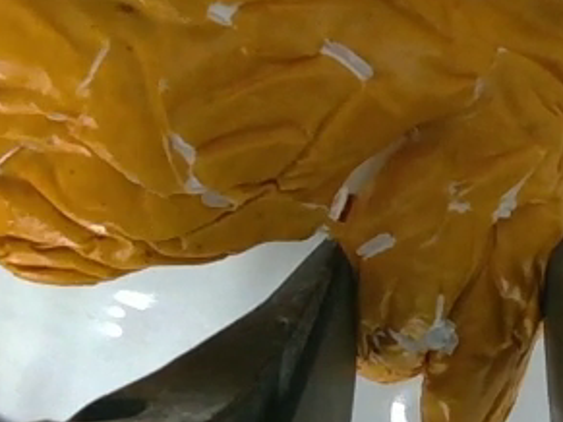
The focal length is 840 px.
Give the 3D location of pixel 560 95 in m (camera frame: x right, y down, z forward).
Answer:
(0.040, -0.017, 0.116)

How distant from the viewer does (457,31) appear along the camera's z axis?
11.1 cm

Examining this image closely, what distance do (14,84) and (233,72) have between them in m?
0.026

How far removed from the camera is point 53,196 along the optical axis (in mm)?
116

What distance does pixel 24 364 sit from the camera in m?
0.176

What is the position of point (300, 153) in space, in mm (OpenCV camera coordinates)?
(3, -8, 113)

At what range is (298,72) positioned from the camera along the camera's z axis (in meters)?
0.110

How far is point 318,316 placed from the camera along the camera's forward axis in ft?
0.339

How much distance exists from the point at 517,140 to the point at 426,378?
0.042 meters

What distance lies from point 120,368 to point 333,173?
0.257 feet

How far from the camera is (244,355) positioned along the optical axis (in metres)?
0.092

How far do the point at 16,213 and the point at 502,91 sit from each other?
6.6cm

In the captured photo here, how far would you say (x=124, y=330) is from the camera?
17.0 cm

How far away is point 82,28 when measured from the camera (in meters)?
0.108

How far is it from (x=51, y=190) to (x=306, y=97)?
0.035 metres

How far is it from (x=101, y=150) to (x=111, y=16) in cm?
1.7

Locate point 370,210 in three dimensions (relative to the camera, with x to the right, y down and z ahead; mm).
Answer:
(13, 0, 120)

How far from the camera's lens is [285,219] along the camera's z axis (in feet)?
0.387
